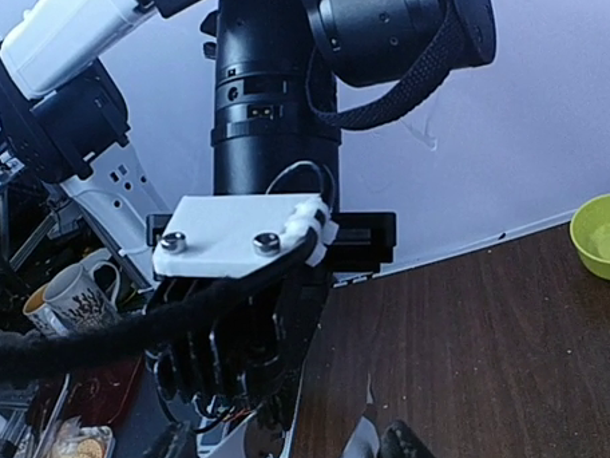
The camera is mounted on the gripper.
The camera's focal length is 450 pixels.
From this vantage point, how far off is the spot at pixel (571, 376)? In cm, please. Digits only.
37.5

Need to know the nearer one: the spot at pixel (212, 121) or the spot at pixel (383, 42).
spot at pixel (383, 42)

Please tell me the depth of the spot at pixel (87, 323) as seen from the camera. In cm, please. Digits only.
69.6

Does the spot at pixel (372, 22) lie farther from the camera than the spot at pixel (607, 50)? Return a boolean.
False

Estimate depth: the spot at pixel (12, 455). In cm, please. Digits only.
58.5

